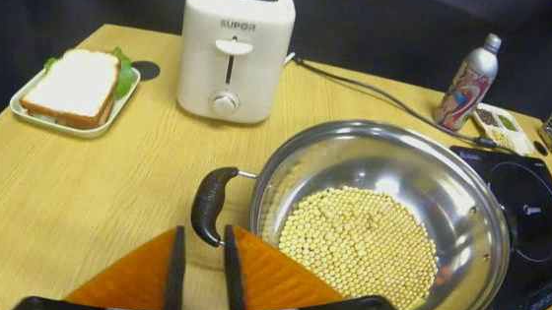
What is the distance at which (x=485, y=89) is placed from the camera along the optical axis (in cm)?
41.7

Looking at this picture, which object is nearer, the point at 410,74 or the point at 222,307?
the point at 222,307

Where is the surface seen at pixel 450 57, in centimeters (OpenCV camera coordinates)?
(44.8, -24.1, 66.4)

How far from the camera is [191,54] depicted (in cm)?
30.4

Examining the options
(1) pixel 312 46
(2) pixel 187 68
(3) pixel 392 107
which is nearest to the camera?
(2) pixel 187 68

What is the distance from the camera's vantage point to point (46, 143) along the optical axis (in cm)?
27.2

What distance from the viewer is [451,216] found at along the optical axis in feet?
0.984

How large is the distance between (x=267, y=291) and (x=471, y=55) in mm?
500

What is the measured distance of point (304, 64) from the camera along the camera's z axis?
1.763 feet

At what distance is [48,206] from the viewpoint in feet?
0.753

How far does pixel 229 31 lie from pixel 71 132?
20.8cm

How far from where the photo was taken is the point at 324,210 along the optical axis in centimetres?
30.3

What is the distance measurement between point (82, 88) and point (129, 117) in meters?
0.069

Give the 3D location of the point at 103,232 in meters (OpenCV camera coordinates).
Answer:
(-0.142, 0.083, 0.235)

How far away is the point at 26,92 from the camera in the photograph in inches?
10.99

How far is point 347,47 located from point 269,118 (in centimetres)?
35.2

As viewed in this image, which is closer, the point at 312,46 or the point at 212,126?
the point at 212,126
